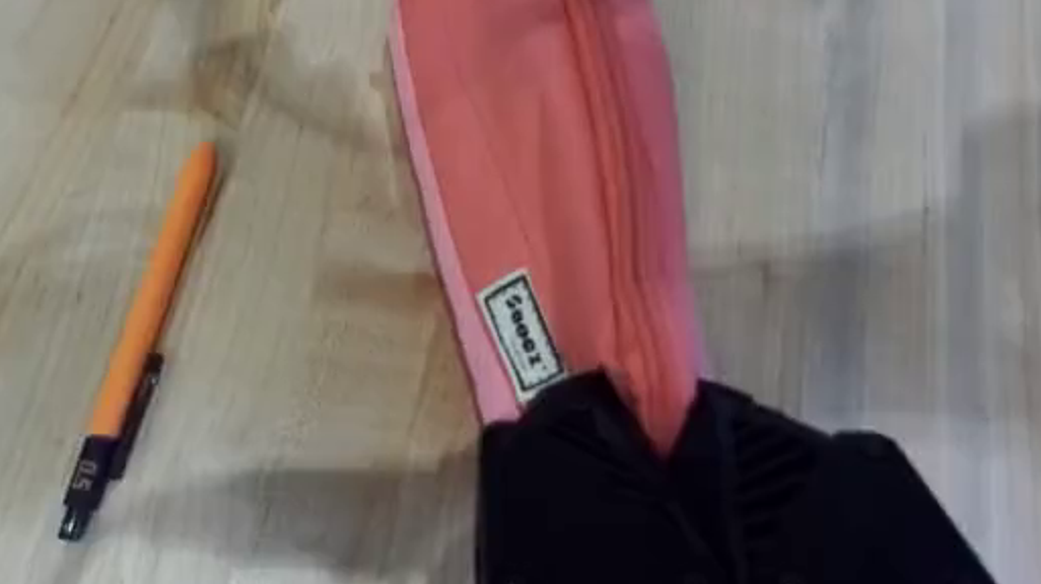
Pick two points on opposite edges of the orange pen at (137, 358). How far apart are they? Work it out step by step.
Actual size ≈ 14.4 cm
Edges: (73, 540), (212, 147)
Size in the image = √((212 - 73)² + (540 - 147)²) = 417 px
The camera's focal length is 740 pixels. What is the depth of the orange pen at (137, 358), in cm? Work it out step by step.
Depth = focal length × actual size / size in the image = 740 × 14.4 / 417 = 25.6 cm
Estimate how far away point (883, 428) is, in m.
0.269
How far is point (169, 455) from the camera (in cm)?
24.7
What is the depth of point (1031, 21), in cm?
33.3
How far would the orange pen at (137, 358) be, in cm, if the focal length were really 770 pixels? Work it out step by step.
Depth = focal length × actual size / size in the image = 770 × 14.4 / 417 = 26.6 cm
